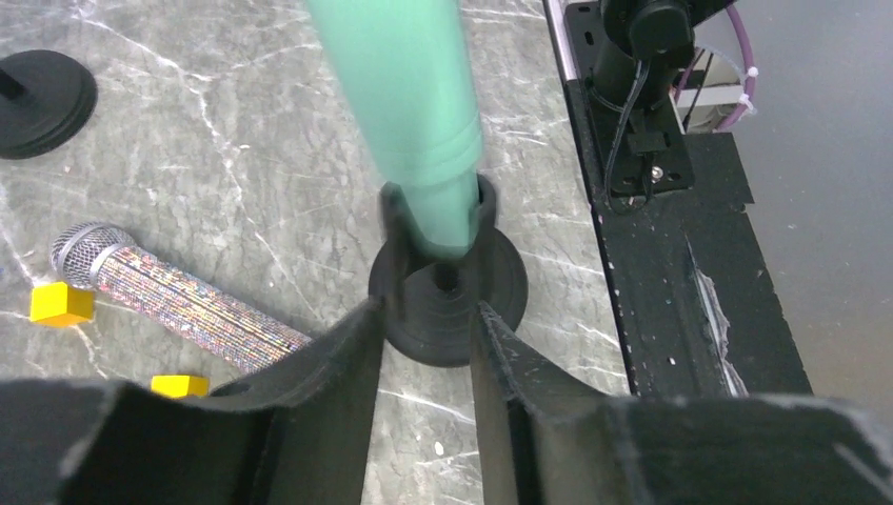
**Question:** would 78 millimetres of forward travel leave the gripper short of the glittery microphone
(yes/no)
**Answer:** Yes

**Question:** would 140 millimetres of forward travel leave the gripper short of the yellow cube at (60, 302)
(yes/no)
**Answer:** No

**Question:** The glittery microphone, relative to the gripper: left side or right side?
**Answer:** left

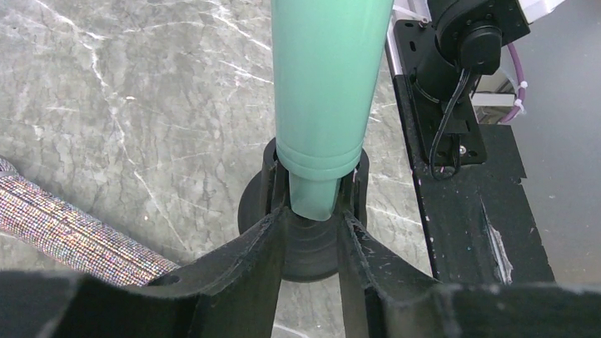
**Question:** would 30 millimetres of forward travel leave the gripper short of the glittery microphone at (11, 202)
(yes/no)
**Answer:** Yes

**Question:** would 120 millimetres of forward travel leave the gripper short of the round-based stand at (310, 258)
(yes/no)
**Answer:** No

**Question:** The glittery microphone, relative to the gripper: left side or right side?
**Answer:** left

